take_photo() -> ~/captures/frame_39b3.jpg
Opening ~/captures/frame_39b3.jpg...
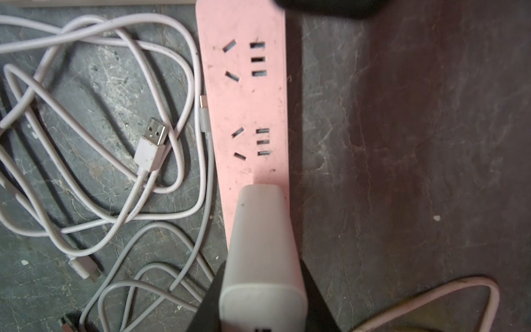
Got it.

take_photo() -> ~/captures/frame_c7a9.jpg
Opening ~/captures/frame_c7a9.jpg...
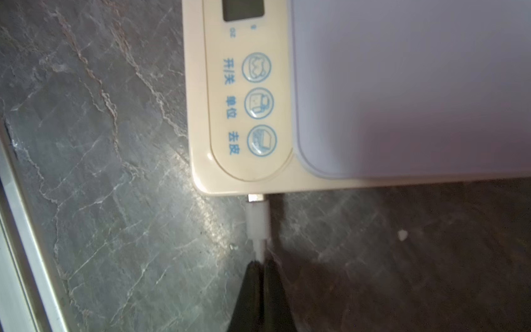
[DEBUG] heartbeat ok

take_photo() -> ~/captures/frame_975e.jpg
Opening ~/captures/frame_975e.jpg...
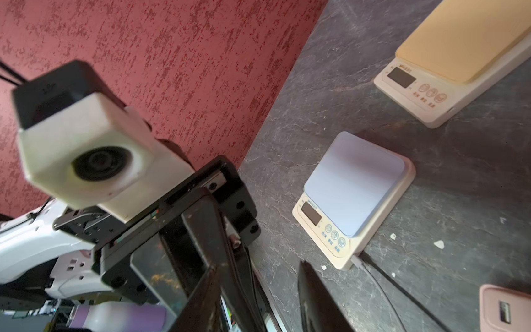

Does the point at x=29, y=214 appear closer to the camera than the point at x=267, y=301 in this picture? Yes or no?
Yes
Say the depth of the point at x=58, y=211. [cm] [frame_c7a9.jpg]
11.8
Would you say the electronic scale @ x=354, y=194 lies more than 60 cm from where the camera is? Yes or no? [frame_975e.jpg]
No
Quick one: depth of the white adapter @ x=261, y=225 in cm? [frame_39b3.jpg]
8.5
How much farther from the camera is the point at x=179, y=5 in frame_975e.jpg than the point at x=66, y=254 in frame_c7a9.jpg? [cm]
38.5
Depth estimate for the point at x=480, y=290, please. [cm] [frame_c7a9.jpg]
10.1
